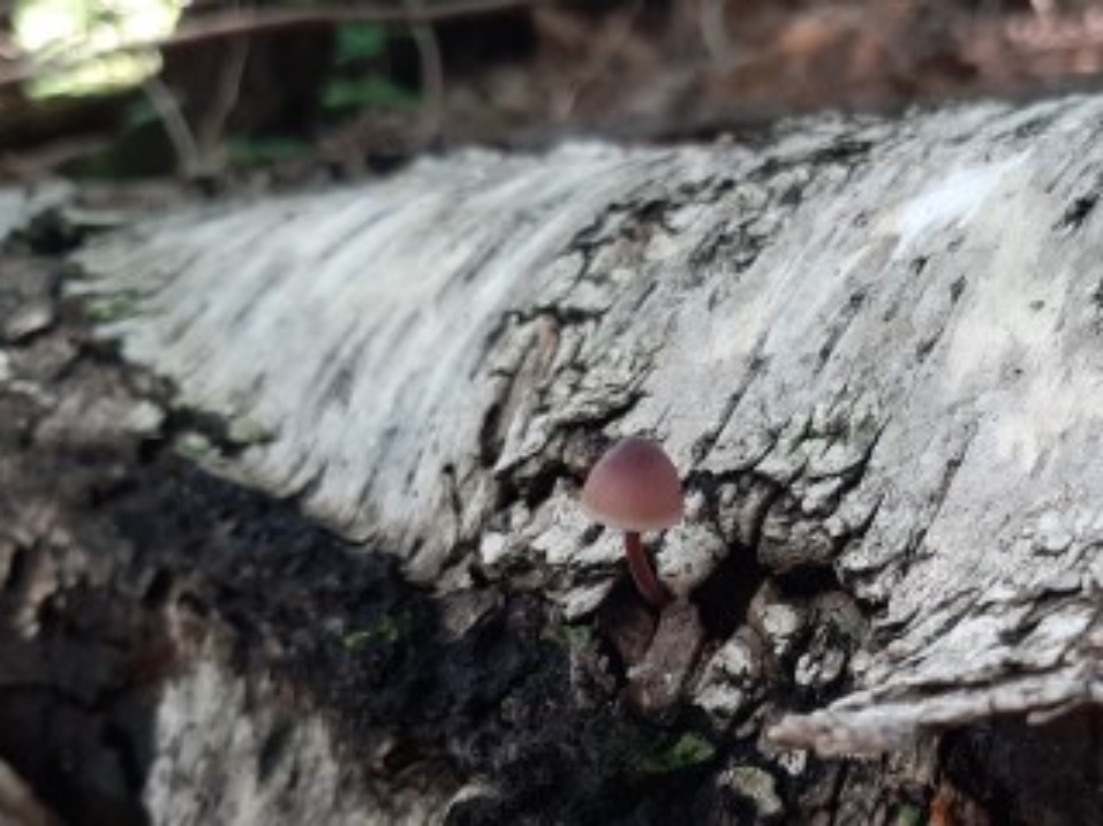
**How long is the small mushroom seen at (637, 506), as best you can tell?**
1.0 inches

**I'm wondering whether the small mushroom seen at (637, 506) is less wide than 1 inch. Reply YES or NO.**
YES

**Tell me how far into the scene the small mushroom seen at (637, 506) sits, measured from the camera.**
15.4 inches

